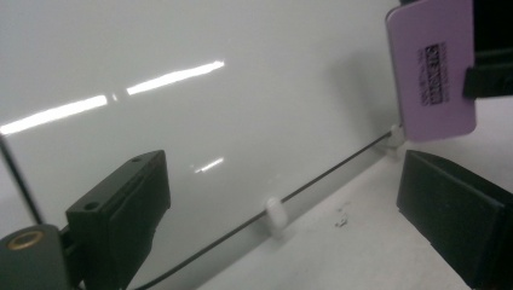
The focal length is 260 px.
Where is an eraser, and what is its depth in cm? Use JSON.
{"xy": [431, 73], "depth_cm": 19.7}
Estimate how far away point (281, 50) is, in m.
0.216
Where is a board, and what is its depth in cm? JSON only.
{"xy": [183, 121], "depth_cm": 17.0}
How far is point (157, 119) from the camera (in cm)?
16.2
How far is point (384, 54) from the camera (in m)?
0.288
